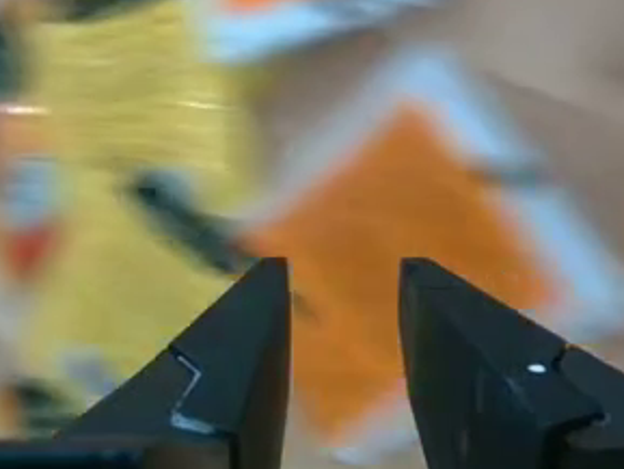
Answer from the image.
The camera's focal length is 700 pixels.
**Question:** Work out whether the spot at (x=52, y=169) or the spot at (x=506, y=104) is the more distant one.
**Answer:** spot at (x=52, y=169)

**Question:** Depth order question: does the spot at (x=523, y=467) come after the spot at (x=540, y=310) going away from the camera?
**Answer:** No

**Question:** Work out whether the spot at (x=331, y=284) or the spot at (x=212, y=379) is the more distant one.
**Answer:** spot at (x=331, y=284)

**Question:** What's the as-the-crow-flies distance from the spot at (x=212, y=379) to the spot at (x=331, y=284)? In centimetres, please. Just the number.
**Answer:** 10.6

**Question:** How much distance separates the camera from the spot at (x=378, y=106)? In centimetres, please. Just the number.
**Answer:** 16.5

